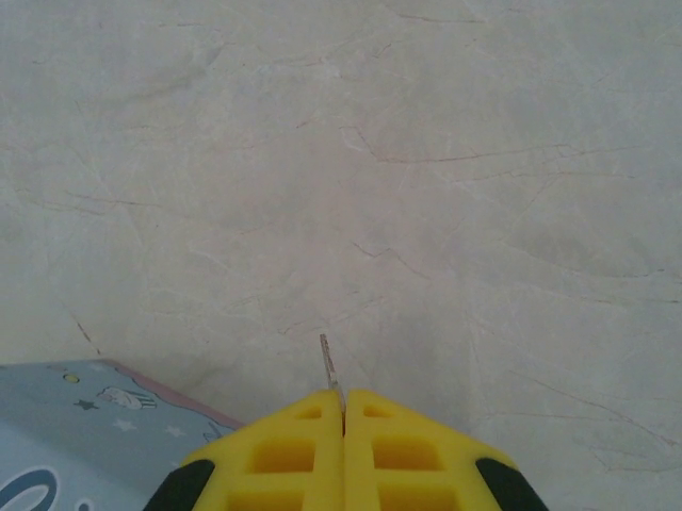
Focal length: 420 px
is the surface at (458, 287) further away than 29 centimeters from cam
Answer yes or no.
No
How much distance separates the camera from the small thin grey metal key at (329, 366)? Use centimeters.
15.8 centimeters
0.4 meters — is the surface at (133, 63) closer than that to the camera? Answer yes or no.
Yes
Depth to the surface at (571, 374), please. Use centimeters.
14.7 centimeters
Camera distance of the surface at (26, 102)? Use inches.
8.0 inches
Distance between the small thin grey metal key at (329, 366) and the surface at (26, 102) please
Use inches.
7.6 inches
